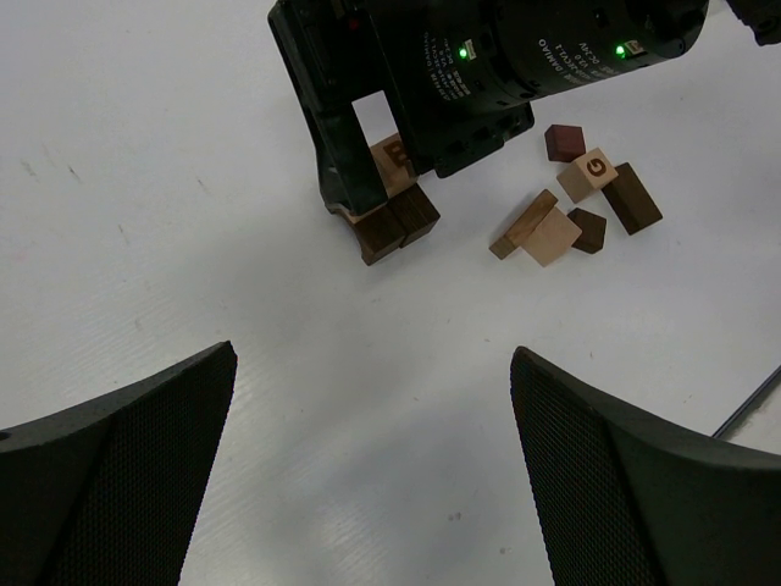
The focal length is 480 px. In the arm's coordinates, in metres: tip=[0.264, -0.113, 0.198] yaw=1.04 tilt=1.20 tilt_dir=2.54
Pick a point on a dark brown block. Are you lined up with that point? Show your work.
Dark brown block: at (627, 195)
Spot straight below the gripper: (329, 404)
Error right in the picture ~ 0.246 m
Error up in the picture ~ 0.183 m
Picture right, in the arm's axes = (cos(yaw), sin(yaw)) = (cos(1.04), sin(1.04)) = (0.506, 0.862)
Picture up, in the arm's axes = (-sin(yaw), cos(yaw)) = (-0.862, 0.506)
Move = error right * picture right + error up * picture up = 0.246 * (0.506, 0.862) + 0.183 * (-0.862, 0.506) = (-0.033, 0.305) m
Target = tip + move = (0.264, -0.113) + (-0.033, 0.305) = (0.231, 0.192) m
Distance to move = sqrt((-0.033)**2 + 0.305**2) = 0.307 m
Lined up (within 0.02 m)? 0.307 >= 0.02, so no
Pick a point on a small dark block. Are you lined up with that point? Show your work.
Small dark block: at (565, 141)
Spot straight below the gripper: (329, 404)
Error right in the picture ~ 0.192 m
Error up in the picture ~ 0.228 m
Picture right, in the arm's axes = (cos(yaw), sin(yaw)) = (cos(1.04), sin(1.04)) = (0.506, 0.862)
Picture up, in the arm's axes = (-sin(yaw), cos(yaw)) = (-0.862, 0.506)
Move = error right * picture right + error up * picture up = 0.192 * (0.506, 0.862) + 0.228 * (-0.862, 0.506) = (-0.099, 0.281) m
Target = tip + move = (0.264, -0.113) + (-0.099, 0.281) = (0.165, 0.168) m
Distance to move = sqrt((-0.099)**2 + 0.281**2) = 0.298 m
Lined up (within 0.02 m)? 0.298 >= 0.02, so no
